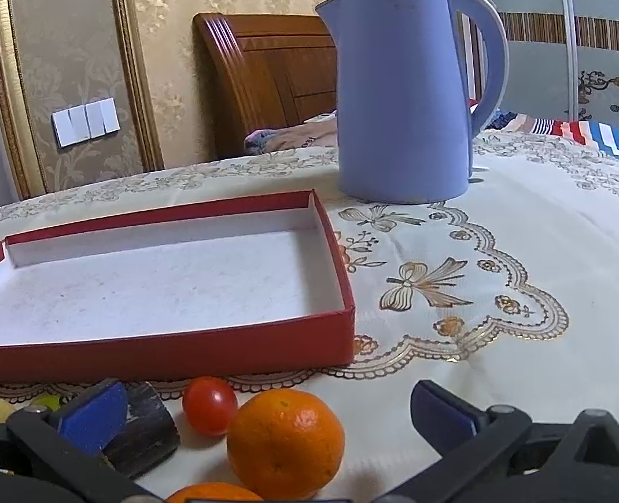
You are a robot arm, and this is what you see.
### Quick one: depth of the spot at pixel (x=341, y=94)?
440 mm.

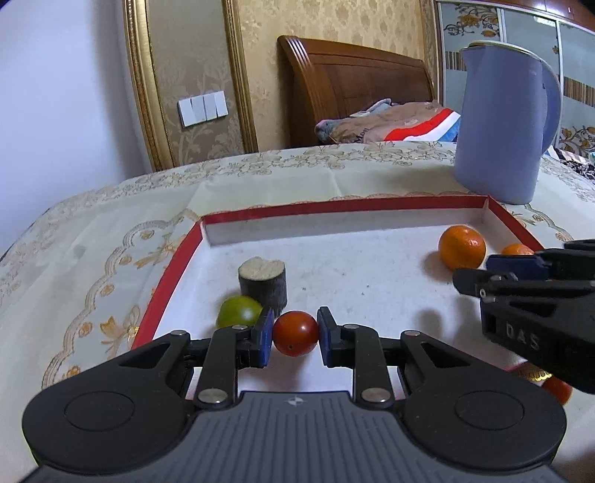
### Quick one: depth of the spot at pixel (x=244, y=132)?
946 mm.

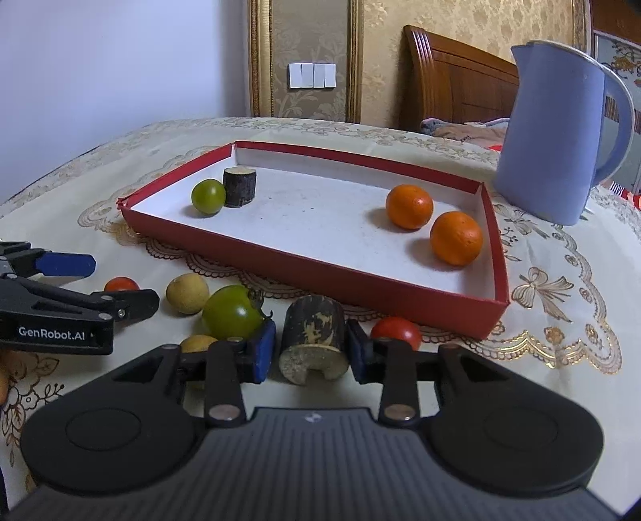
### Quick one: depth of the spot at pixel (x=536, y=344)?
151 mm.

